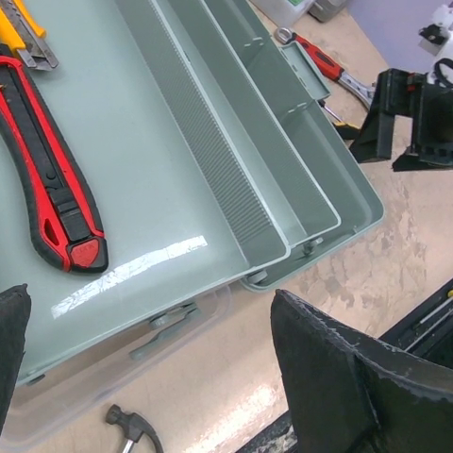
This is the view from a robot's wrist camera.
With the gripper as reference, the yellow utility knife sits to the left.
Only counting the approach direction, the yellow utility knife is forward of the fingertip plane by 19 cm.
